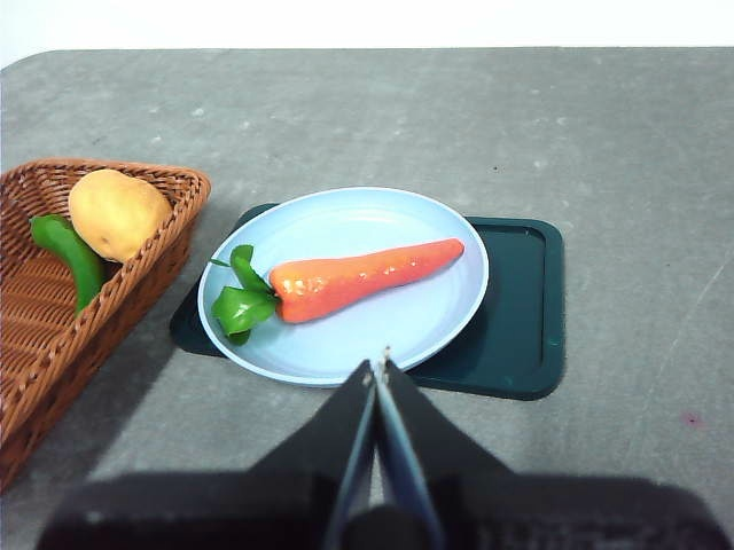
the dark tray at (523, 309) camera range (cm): 35.0
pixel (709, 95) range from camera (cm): 53.5
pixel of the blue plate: (344, 344)
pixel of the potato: (116, 213)
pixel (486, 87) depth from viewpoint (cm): 60.3
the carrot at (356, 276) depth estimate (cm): 34.3
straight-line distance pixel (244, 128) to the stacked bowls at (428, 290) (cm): not visible
